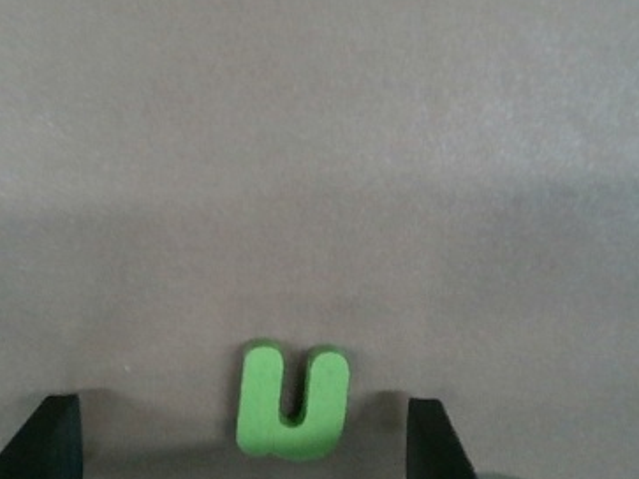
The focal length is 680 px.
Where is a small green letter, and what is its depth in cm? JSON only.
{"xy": [308, 437], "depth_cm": 14.8}
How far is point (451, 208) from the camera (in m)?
0.16
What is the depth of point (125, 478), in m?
0.15
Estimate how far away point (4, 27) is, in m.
0.15
